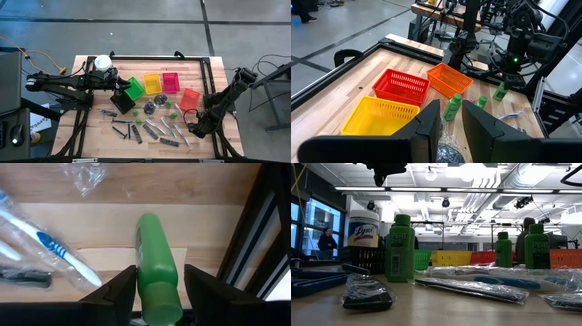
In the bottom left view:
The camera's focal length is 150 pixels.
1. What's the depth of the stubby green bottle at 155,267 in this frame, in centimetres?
8.6 centimetres
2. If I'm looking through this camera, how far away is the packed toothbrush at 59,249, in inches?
6.1 inches
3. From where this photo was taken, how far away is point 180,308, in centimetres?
7.7 centimetres
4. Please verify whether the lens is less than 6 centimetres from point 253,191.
Nope
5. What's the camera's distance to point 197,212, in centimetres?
15.0 centimetres
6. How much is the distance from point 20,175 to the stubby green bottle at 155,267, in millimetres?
135 millimetres
